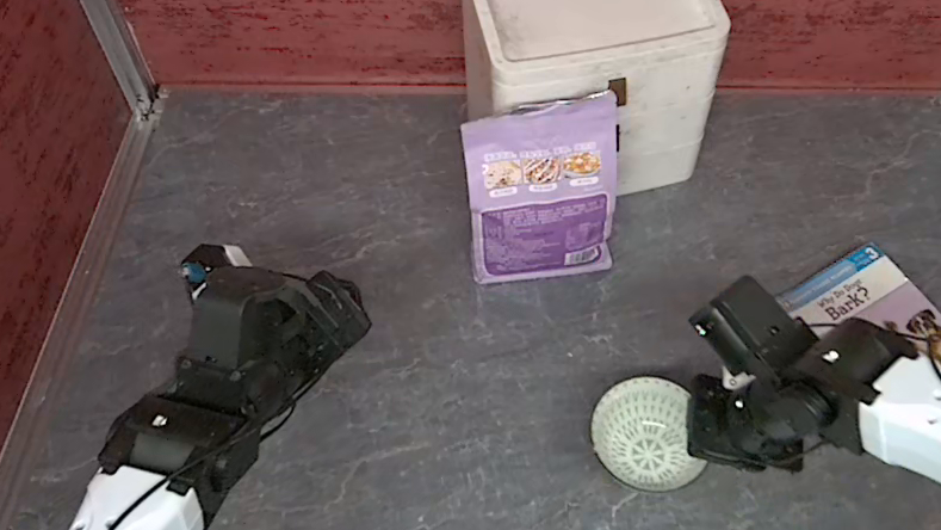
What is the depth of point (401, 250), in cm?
106.4
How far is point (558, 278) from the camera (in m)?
1.038
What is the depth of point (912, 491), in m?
0.876
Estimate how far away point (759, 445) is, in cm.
70.1
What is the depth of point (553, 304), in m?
1.019
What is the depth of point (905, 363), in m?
0.575
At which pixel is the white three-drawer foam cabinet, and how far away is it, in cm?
(638, 12), 98.9 cm
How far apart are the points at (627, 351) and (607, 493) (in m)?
0.165
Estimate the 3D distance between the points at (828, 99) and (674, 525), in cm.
65.6
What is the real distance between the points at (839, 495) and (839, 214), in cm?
36.5
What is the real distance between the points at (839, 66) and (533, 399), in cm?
66.1
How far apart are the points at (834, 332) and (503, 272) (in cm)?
46.8
